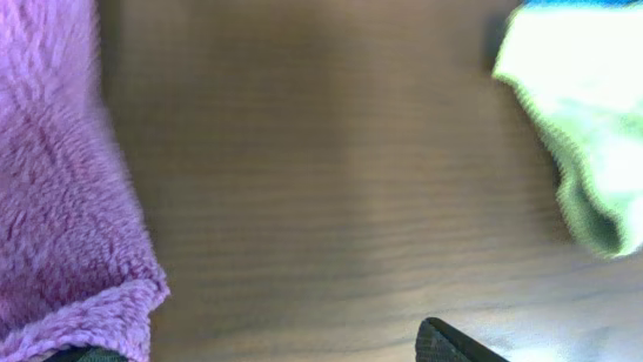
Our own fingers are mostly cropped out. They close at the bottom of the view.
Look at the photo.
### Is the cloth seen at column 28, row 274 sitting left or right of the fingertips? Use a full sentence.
Relative to my fingers, the cloth seen at column 28, row 274 is on my left.

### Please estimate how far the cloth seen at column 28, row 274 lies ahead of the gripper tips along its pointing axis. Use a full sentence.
Ignoring sideways offset, the cloth seen at column 28, row 274 is ahead of the fingertips along the gripper's axis by 1.9 cm.

